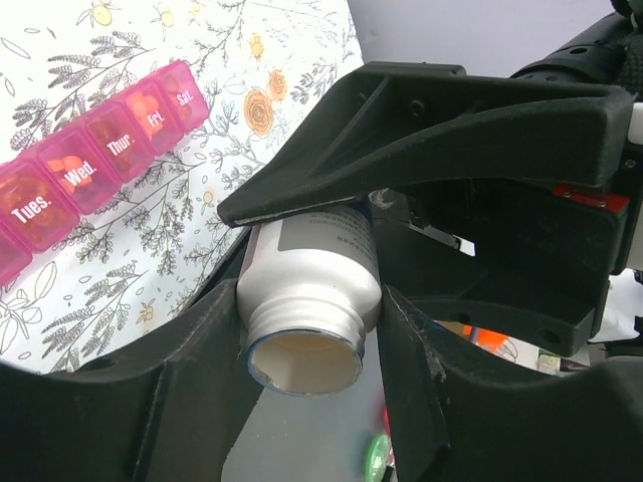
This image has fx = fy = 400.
Q1. Could you estimate how far the point at (263, 186) is from the camera? Tell me briefly.
A1. 0.144 meters.

Q2. Where along the depth axis is the point at (371, 326), counting from the camera? Tell me briefly.
A2. Somewhere near 0.131 meters.

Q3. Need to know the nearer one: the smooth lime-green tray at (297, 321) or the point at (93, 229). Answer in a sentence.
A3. I don't see any smooth lime-green tray in this image.

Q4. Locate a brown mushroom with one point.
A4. No brown mushroom in view, so I can't say.

